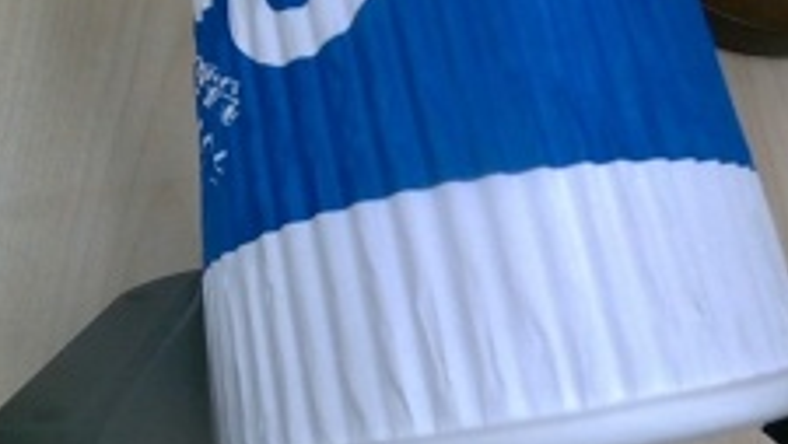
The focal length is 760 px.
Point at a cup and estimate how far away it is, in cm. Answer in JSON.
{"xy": [502, 302], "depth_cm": 6.7}
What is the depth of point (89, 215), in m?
0.170
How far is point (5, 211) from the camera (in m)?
0.168
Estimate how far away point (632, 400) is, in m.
0.066
